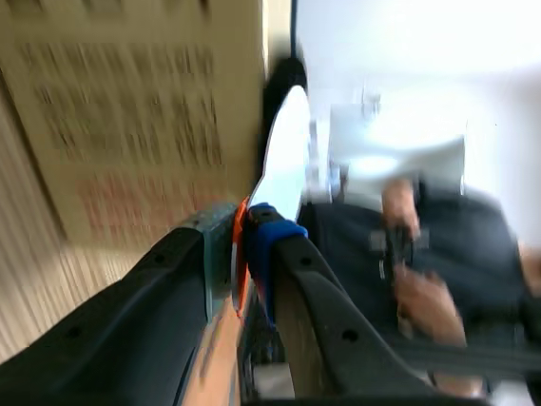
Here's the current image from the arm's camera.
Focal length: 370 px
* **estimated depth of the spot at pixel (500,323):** 0.85 meters
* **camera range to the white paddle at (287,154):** 0.16 meters
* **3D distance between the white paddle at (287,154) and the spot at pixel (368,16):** 1.93 meters
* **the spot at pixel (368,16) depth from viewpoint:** 1.81 meters
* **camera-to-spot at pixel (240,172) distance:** 0.15 meters
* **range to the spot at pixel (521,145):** 2.34 meters
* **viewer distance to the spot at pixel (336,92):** 2.54 meters
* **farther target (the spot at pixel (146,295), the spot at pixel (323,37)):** the spot at pixel (323,37)
